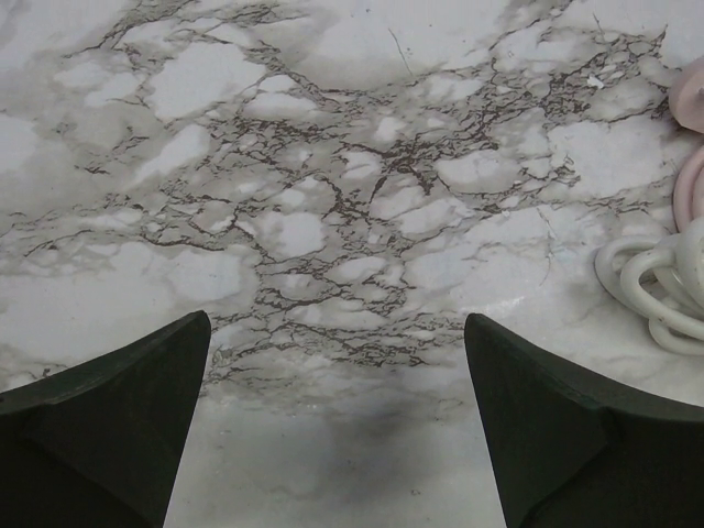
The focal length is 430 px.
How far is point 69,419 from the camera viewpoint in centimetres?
7.7

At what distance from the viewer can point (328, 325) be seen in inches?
7.34

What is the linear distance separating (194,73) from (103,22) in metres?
0.059

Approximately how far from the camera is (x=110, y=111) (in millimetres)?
211

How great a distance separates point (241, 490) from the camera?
169 millimetres

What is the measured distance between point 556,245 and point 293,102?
144 mm

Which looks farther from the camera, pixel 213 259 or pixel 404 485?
pixel 213 259

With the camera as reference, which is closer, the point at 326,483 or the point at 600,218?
the point at 326,483

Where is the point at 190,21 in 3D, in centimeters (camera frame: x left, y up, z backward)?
(8.8, 13.2, -22.7)

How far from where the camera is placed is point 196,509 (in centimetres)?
16.7

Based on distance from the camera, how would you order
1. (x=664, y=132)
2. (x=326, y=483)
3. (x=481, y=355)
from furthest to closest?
(x=664, y=132) > (x=326, y=483) > (x=481, y=355)

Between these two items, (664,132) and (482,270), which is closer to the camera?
(482,270)

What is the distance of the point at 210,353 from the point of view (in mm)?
182

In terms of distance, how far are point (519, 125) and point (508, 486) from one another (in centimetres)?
17.1

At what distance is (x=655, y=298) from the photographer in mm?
170

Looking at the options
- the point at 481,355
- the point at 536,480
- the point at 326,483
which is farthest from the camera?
the point at 326,483

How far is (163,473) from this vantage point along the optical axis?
0.114 m

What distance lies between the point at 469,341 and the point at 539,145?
120 millimetres

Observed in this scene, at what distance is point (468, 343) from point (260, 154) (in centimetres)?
13.1

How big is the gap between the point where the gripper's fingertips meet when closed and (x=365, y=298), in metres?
0.043

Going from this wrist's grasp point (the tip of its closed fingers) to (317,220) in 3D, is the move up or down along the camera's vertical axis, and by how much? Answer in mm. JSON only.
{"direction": "up", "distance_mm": 41}

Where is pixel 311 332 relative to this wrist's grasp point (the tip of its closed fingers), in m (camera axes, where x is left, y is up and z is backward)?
(0.012, -0.008, -0.036)

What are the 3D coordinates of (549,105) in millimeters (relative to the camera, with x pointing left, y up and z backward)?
(-99, 84, -218)

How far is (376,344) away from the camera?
0.185 metres

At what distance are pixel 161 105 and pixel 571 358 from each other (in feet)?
0.743

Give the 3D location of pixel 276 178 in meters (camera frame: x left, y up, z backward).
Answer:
(0.037, 0.043, -0.204)

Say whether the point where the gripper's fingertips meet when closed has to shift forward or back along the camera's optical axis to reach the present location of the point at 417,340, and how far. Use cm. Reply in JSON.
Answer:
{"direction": "forward", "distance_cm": 3.7}
